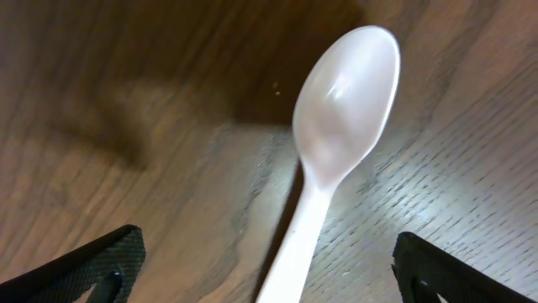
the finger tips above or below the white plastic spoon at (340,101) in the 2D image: below
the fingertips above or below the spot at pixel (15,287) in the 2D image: above
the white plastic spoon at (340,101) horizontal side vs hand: right
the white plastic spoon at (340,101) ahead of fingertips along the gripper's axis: 2.8 cm
